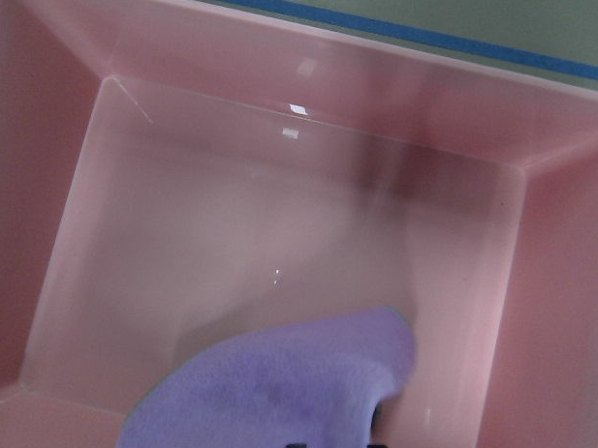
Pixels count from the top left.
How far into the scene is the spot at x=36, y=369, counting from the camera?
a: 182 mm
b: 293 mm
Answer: b
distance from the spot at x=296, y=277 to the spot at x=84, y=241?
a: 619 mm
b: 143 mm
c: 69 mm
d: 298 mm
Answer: b
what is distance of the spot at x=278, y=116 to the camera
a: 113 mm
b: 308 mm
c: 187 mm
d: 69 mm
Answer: b
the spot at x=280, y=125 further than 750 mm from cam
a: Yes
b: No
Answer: b
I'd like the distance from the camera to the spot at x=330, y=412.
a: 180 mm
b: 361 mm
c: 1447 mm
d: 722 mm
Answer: a
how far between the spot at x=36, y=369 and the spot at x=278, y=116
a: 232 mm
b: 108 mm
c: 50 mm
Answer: a
